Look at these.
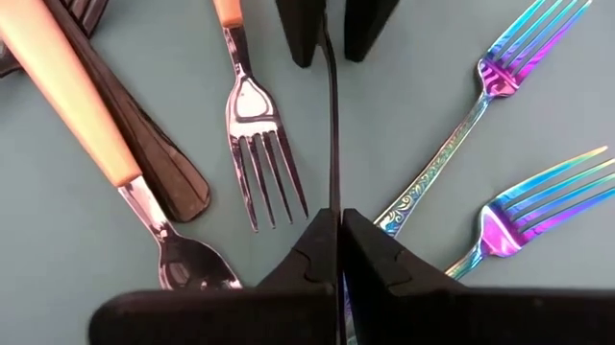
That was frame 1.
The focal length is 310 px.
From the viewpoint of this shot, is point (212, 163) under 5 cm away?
No.
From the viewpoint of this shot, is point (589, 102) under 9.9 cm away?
No.
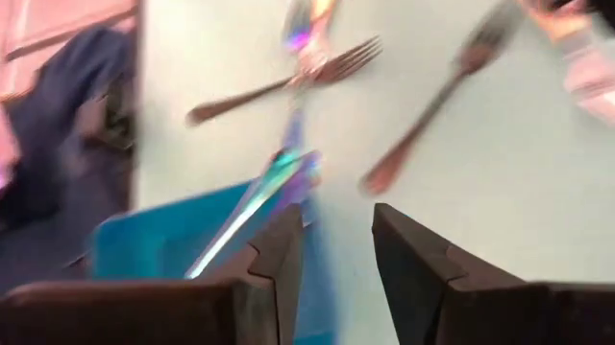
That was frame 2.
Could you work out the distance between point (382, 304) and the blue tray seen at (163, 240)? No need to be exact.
Approximately 21 cm.
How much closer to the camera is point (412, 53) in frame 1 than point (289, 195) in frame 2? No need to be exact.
6 cm.
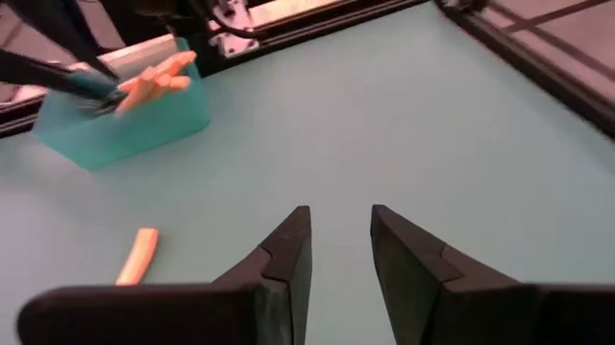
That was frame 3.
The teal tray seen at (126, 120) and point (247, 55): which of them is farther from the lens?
Point (247, 55).
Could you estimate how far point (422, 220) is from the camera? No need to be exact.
Approximately 27 cm.
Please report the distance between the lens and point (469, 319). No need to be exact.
Approximately 5 cm.
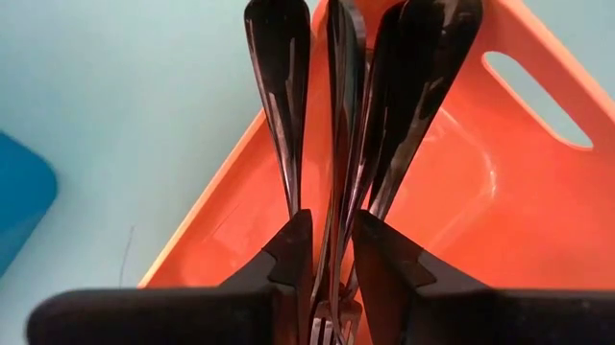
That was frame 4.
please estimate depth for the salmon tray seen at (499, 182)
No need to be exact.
Approximately 16 cm.
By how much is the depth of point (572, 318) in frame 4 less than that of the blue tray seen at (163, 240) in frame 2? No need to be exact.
27 cm.
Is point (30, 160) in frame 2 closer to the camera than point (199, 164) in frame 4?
No.
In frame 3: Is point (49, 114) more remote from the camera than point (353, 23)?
No.
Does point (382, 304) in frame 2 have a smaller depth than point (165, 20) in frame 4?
No.
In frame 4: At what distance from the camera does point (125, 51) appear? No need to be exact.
Approximately 15 cm.
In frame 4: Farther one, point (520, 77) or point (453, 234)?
Point (453, 234).
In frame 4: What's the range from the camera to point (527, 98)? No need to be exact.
Approximately 15 cm.
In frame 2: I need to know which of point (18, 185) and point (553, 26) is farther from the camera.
Point (18, 185).
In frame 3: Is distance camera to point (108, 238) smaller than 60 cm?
Yes.
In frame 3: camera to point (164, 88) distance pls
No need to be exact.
Approximately 33 cm.
